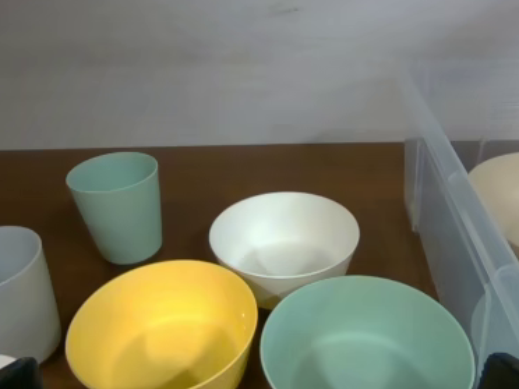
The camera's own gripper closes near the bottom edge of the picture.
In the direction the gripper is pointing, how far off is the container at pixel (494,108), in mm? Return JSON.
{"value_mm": 366}
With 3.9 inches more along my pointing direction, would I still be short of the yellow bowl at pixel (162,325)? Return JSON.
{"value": true}
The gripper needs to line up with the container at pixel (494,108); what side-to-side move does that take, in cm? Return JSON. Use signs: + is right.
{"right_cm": 21.7}
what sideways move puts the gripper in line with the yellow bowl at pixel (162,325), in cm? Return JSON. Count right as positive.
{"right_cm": -7.3}
